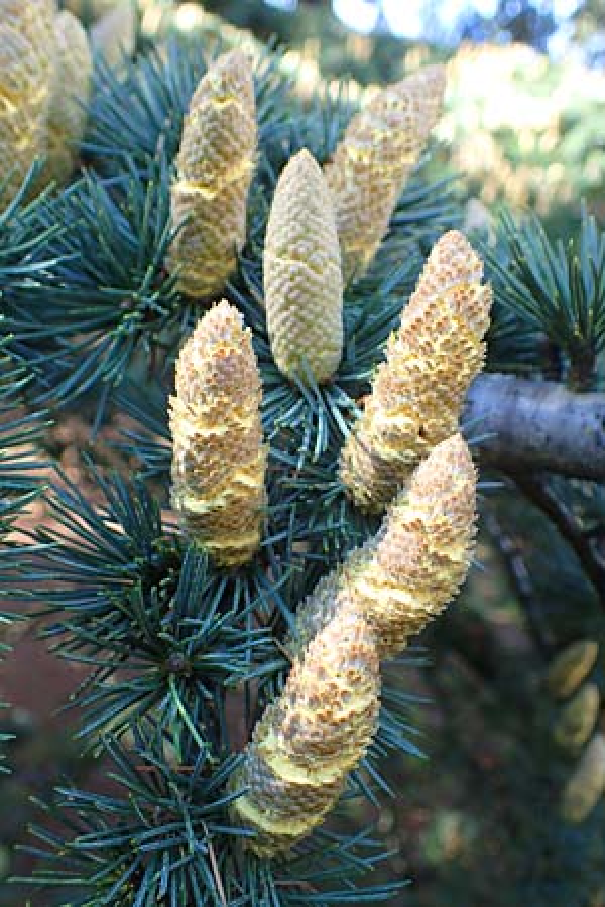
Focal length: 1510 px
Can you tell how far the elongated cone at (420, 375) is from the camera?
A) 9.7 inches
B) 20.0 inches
A
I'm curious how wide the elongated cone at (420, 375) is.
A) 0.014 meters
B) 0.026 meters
A
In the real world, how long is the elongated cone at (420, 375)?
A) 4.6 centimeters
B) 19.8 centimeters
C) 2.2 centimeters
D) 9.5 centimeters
A
